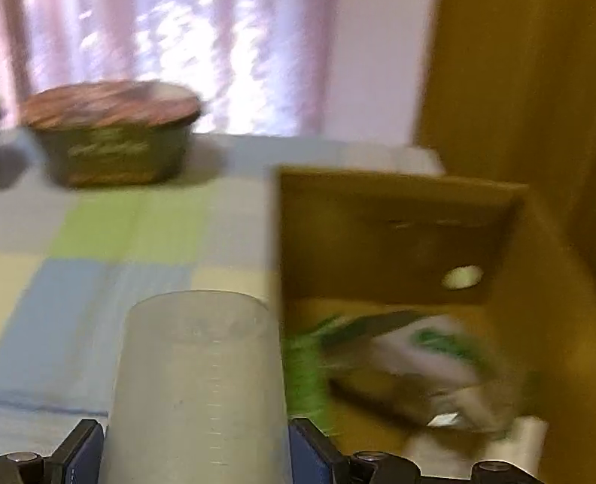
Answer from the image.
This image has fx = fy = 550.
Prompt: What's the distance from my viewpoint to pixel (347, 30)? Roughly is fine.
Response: Approximately 125 cm.

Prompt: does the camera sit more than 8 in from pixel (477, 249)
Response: Yes.

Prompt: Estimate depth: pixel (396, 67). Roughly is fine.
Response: Approximately 84 cm.

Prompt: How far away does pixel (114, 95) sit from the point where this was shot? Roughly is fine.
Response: Approximately 60 cm.

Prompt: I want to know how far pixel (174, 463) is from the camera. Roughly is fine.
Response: Approximately 11 cm.

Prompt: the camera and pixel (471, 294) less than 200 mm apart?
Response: No.

